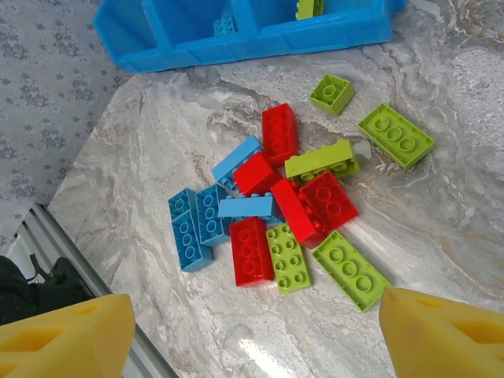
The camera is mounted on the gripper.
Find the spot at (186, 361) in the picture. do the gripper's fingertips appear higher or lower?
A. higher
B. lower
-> A
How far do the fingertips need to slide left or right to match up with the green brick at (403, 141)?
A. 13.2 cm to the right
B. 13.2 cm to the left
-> A
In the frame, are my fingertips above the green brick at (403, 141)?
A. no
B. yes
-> A
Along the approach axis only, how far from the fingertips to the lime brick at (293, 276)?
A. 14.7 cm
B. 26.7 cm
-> A
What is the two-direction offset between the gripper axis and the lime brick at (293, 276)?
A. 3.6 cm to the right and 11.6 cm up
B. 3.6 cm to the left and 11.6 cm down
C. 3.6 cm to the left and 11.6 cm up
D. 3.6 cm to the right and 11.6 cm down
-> D
